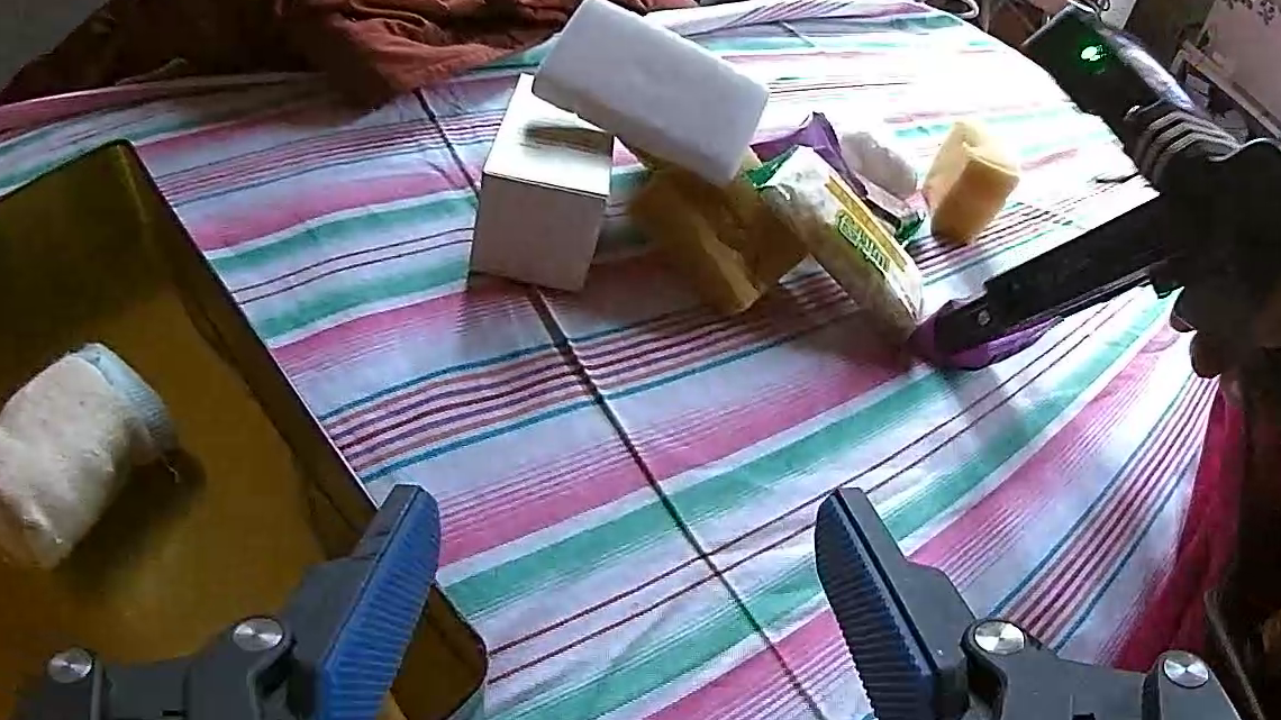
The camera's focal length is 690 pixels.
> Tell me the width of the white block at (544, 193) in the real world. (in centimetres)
4.9 centimetres
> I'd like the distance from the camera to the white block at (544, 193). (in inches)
10.3 inches
